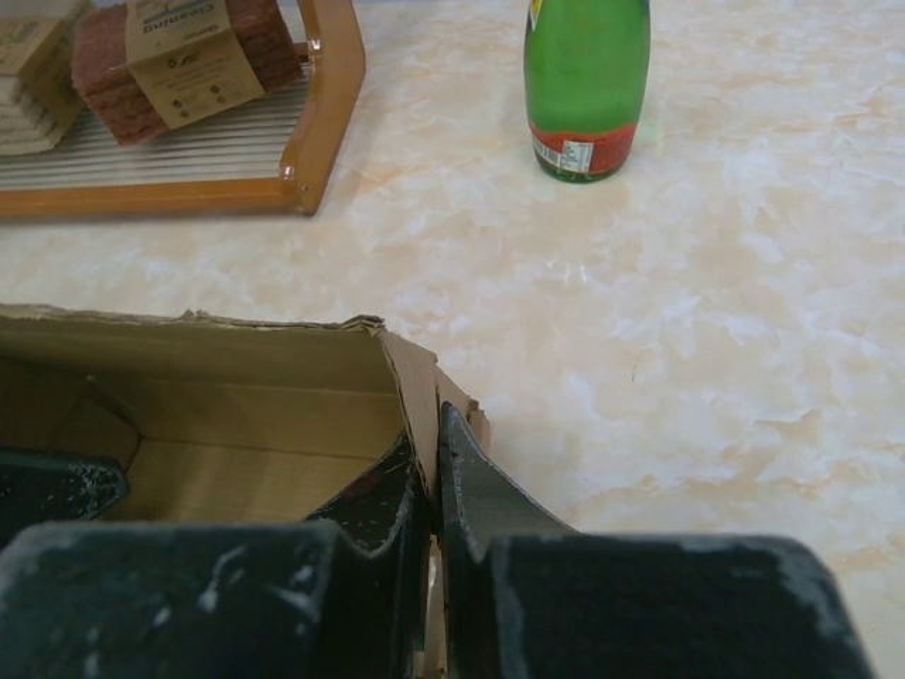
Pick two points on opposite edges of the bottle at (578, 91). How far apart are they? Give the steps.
True span: about 6.4 cm
Opposite edges: (526, 91), (644, 91)
Span in pixels = 644 - 526 = 118 px
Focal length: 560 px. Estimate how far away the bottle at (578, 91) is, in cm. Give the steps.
Distance = focal length * true span / span in pixels = 560 * 6.4 / 118 = 30.4 cm
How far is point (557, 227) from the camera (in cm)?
32.9
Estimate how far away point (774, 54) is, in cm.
39.4
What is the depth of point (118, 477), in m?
0.19
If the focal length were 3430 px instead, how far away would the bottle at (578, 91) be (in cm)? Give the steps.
Distance = focal length * true span / span in pixels = 3430 * 6.4 / 118 = 186.0 cm
